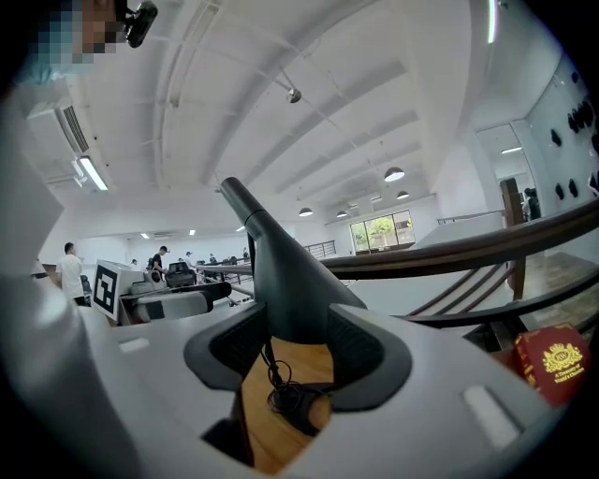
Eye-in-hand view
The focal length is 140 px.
(1) How far does the spot at pixel column 246, row 157 lie from the point of view of this shot? Report lengths in meters. Reply in plain English.
Solution: Roughly 3.55 metres from the viewpoint.
(2) Estimate depth: the spot at pixel column 208, row 161. Report lengths in meters. Reply in plain English.
Solution: About 3.19 metres from the camera.
(3) How far from the camera would you say the spot at pixel column 257, row 229 is? Report lengths in meters. Reply in plain English.
Solution: 0.17 metres.
(4) Depth-wise, which is further back, the spot at pixel column 403, row 192 or the spot at pixel column 348, row 133? Reply in plain English.
Solution: The more distant is the spot at pixel column 403, row 192.
(5) What depth would a depth sensor at the camera report for the spot at pixel column 396, row 189? Report lengths in meters. Reply in plain English.
Solution: Roughly 5.14 metres from the viewpoint.
(6) Guess how far the spot at pixel column 387, row 222 is from the lens. Report lengths in meters. Reply in plain English.
Solution: That's 5.69 metres.
